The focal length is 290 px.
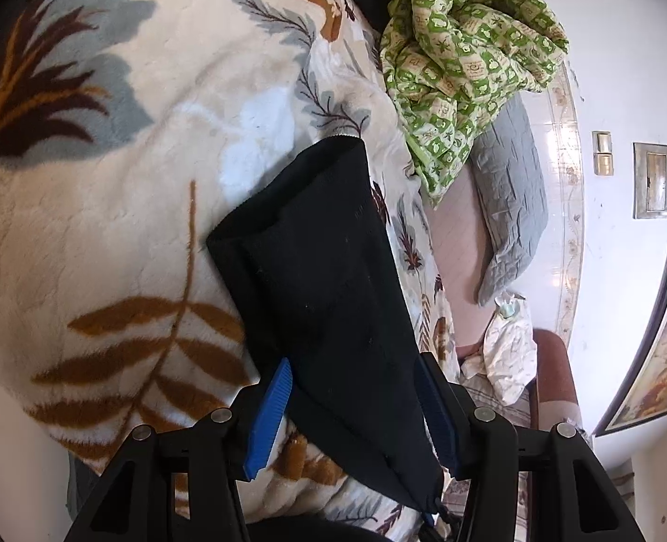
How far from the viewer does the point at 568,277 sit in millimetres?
910

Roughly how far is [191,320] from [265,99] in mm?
114

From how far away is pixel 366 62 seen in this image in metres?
0.358

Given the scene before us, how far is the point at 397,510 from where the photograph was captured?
0.936ft

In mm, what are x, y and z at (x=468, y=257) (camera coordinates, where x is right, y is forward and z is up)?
(376, 748, 41)

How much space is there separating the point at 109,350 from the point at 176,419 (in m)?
0.037

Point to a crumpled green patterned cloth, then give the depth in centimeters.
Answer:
[466,59], 34.1 centimeters

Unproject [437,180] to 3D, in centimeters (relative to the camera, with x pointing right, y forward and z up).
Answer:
(21.9, 56.5, 19.4)

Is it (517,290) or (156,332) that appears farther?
(517,290)

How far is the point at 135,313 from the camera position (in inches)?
3.11

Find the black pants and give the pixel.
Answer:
(320, 265)

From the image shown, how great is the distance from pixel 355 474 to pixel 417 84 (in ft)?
1.992

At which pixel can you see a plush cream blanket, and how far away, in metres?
[128,228], 0.077 metres

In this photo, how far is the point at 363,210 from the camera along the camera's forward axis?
167mm

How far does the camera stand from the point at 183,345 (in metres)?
0.094

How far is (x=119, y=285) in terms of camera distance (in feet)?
0.243

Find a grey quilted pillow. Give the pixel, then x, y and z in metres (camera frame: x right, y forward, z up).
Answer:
(513, 200), at (0.451, 0.613, 0.186)

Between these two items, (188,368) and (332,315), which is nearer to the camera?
(188,368)

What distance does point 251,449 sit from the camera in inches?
2.58

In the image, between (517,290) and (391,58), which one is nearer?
(391,58)

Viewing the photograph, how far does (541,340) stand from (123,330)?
140.7 centimetres
